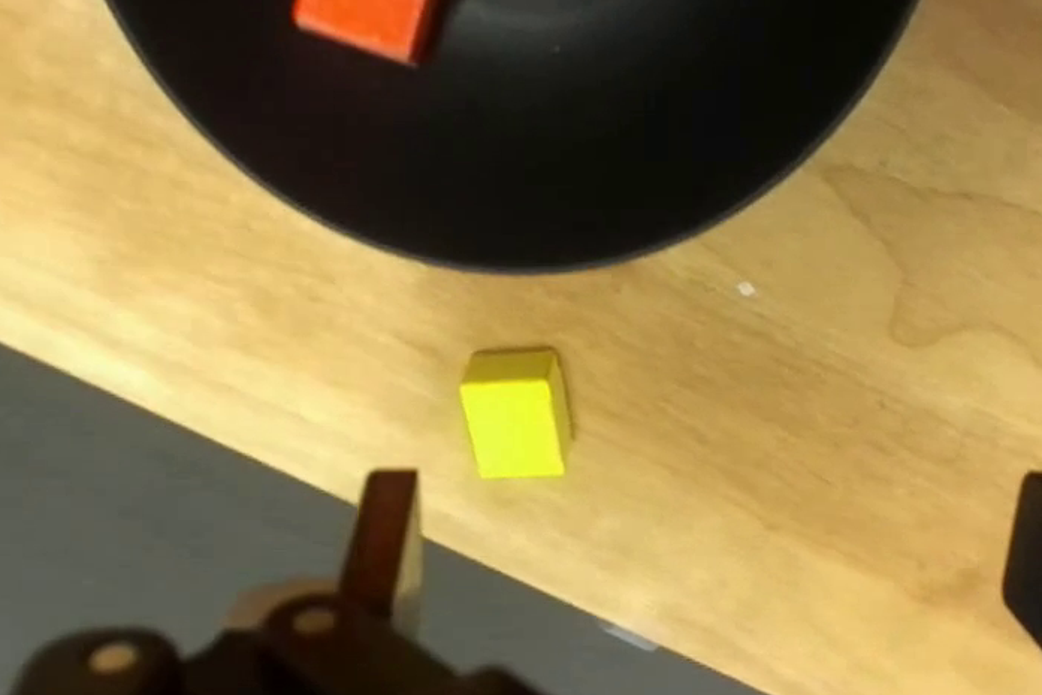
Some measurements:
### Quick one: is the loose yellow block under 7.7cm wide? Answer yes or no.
yes

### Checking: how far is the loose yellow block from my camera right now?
33.8cm

